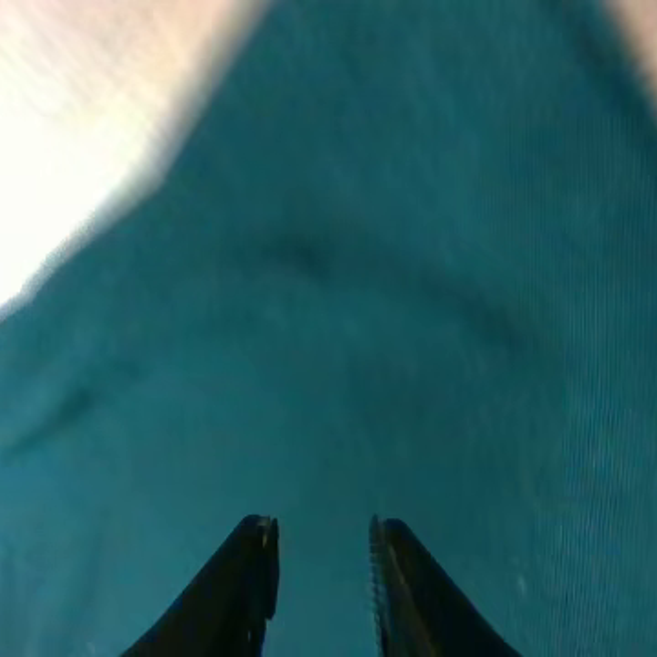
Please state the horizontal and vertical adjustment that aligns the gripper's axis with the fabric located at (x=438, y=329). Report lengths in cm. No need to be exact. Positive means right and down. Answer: [+3, -1]
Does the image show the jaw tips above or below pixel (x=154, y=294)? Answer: below
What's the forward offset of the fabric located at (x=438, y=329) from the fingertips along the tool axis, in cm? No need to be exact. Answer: 7
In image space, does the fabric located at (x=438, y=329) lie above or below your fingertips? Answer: above
